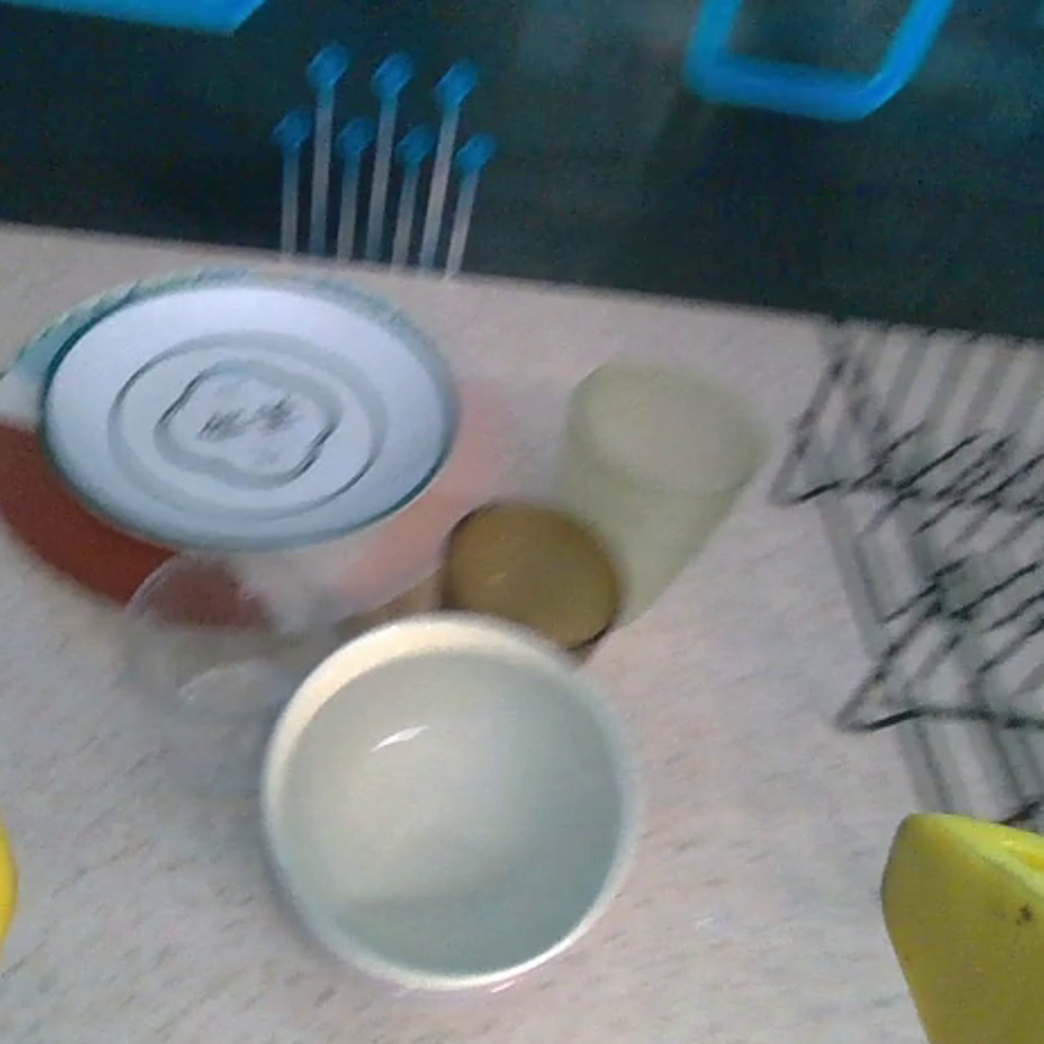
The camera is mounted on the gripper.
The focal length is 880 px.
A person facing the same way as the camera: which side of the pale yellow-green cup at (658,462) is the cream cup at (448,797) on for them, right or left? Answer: left
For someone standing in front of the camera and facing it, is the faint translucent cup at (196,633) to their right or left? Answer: right
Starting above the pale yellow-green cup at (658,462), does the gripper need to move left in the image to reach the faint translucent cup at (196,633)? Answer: yes
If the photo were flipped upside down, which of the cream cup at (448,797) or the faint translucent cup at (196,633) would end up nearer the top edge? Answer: the cream cup
